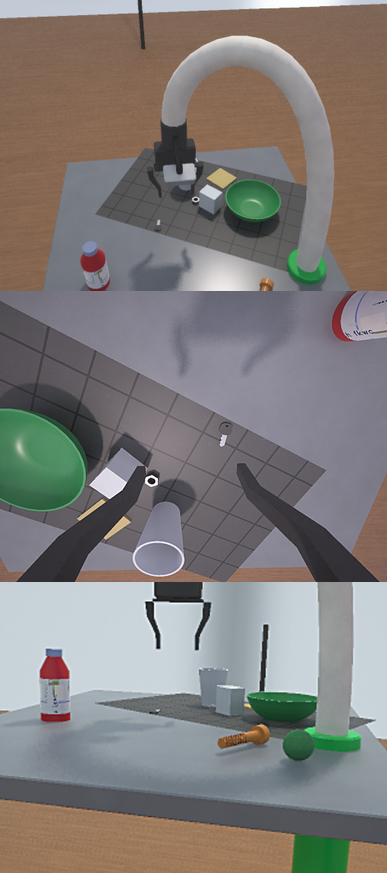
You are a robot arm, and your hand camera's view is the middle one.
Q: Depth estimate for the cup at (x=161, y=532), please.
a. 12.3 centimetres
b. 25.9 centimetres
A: b
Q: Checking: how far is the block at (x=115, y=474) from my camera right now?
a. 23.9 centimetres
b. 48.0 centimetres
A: a
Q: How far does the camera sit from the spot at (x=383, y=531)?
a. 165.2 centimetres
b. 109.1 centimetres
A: a
